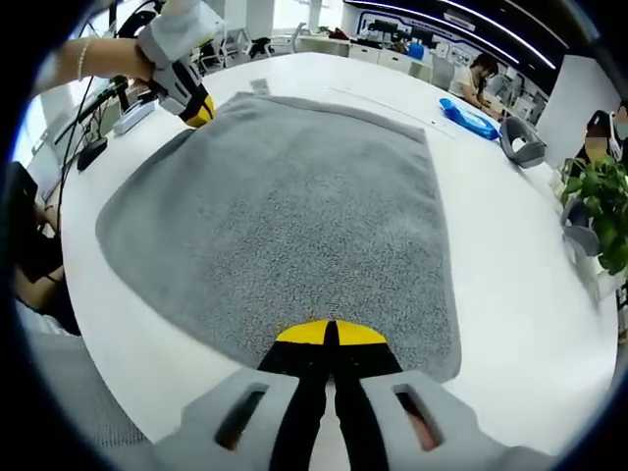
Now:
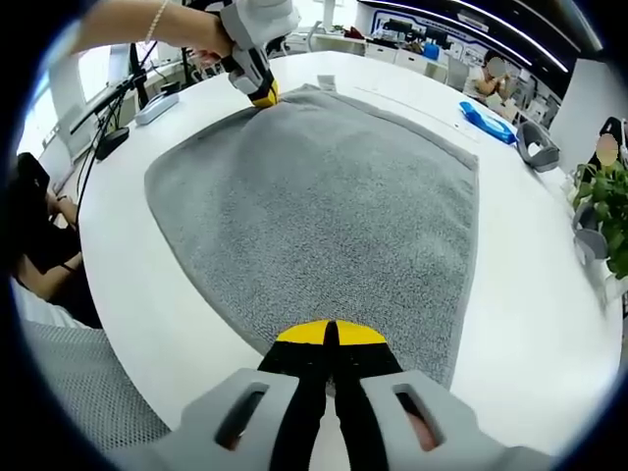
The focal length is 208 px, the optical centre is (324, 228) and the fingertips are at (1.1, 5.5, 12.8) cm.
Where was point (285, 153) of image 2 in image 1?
[239, 164]
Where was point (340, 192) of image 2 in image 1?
[301, 195]
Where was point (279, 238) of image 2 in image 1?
[253, 256]
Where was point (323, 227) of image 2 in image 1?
[294, 234]
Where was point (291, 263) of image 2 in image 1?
[273, 278]
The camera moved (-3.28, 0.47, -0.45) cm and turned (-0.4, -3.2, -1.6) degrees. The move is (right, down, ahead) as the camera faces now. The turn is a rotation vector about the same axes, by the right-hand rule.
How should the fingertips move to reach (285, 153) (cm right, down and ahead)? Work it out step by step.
In image 1: (239, 164)
Lens distortion: too large to triangulate
Depth by eye ≈ 21.2 cm
Right of the camera ≈ -4.3 cm
Down from the camera ≈ -8.2 cm
Offset = (right, down, depth) - fingertips = (-4.3, -8.2, 21.2) - (1.1, 5.5, 12.8) = (-5.4, -13.7, 8.4) cm
Between the fingers? no
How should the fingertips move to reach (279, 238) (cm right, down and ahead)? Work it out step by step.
In image 1: (253, 256)
Lens distortion: too large to triangulate
Depth by eye ≈ 15.3 cm
Right of the camera = (x - centre x) * depth / focal length = (279 - 324) * 15.3 / 208 = -3.3 cm
Down from the camera = (y - centre y) * depth / focal length = (238 - 228) * 15.3 / 208 = 0.7 cm
Offset = (right, down, depth) - fingertips = (-3.3, 0.7, 15.3) - (1.1, 5.5, 12.8) = (-4.4, -4.8, 2.5) cm
Between the fingers? no
